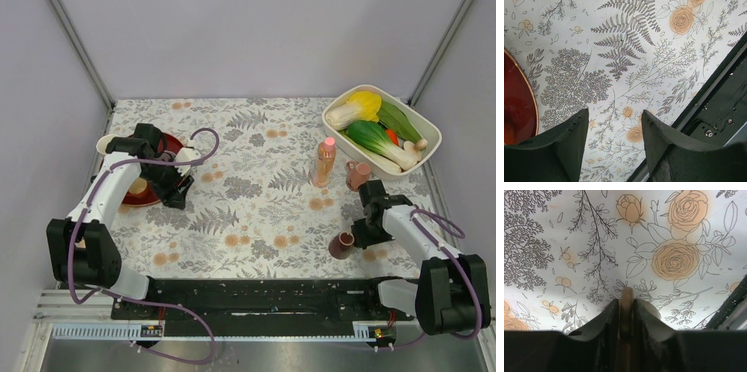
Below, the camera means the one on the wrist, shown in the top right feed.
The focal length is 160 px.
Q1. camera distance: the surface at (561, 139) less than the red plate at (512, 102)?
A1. yep

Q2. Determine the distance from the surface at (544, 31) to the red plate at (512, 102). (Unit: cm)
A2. 12.1

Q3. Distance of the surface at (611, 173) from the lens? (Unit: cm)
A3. 34.8

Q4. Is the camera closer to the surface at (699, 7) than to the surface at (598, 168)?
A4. yep

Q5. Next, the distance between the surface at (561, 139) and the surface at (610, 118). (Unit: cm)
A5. 21.9

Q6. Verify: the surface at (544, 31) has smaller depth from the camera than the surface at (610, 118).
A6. yep

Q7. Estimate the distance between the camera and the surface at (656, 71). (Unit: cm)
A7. 28.1

